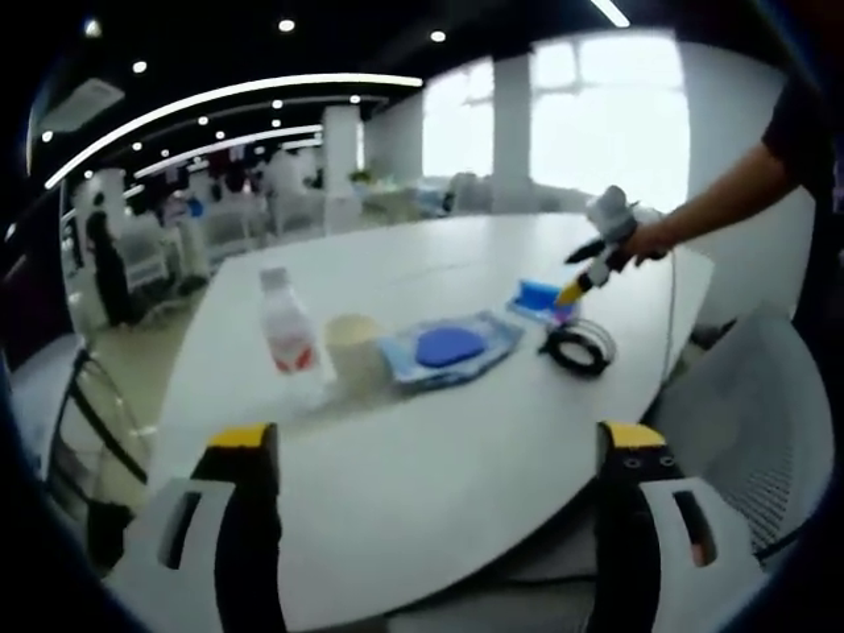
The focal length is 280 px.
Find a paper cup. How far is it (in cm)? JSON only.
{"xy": [359, 363], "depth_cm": 31.2}
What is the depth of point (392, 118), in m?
4.594
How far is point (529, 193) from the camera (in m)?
1.829
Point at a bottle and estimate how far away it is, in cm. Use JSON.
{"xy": [288, 329], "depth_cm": 25.6}
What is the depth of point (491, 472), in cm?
23.8
